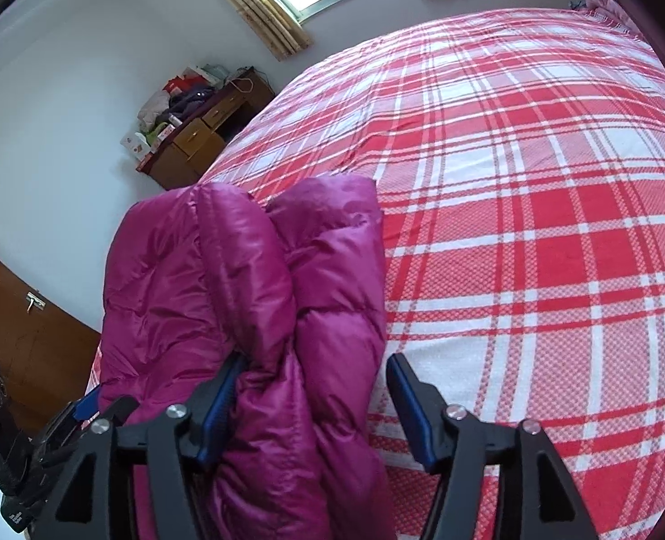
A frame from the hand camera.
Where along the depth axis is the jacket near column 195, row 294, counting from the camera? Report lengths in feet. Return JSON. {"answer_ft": 0.4}
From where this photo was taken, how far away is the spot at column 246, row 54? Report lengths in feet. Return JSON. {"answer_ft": 5.6}
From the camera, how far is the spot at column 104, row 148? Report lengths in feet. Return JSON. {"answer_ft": 4.5}
